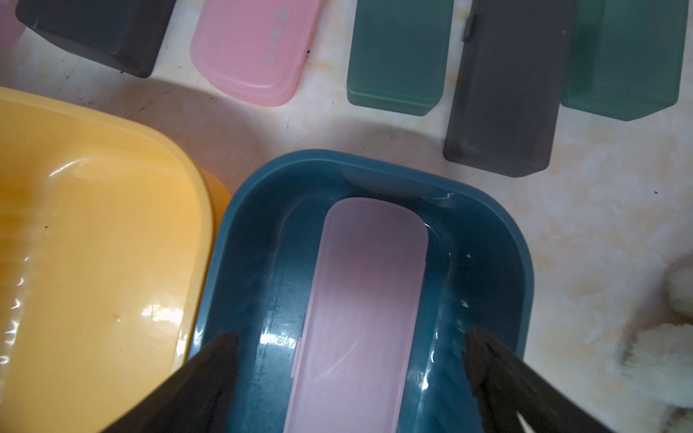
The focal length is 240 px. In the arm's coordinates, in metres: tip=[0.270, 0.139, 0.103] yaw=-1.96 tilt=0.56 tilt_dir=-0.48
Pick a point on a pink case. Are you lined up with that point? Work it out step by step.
Pink case: at (367, 284)
Spot straight below the gripper: (349, 302)
Gap right in the picture ≈ 0.013 m
Gap up in the picture ≈ 0.012 m
Picture right, in the arm's axes = (cos(yaw), sin(yaw)) = (cos(-1.96), sin(-1.96)) = (-0.379, -0.925)
Picture up, in the arm's axes = (-sin(yaw), cos(yaw)) = (0.925, -0.379)
Move = gap right · picture right + gap up · picture up = 0.013 · (-0.379, -0.925) + 0.012 · (0.925, -0.379) = (0.006, -0.017) m
Goal = tip + move = (0.270, 0.139) + (0.006, -0.017) = (0.276, 0.122) m
Distance to move = √(0.006² + (-0.017)²) = 0.018 m
Lined up (within 0.02 m)? 0.018 < 0.02, so yes
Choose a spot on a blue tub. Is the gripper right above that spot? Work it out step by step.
Blue tub: at (499, 232)
Spot straight below the gripper: (349, 302)
Gap right in the picture ≈ 0.084 m
Gap up in the picture ≈ 0.046 m
Picture right, in the arm's axes = (cos(yaw), sin(yaw)) = (cos(-1.96), sin(-1.96)) = (-0.379, -0.925)
Picture up, in the arm's axes = (-sin(yaw), cos(yaw)) = (0.925, -0.379)
Move = gap right · picture right + gap up · picture up = 0.084 · (-0.379, -0.925) + 0.046 · (0.925, -0.379) = (0.011, -0.095) m
Goal = tip + move = (0.270, 0.139) + (0.011, -0.095) = (0.281, 0.044) m
Distance to move = √(0.011² + (-0.095)²) = 0.096 m
Lined up (within 0.02 m)? 0.096 ≥ 0.02, so no
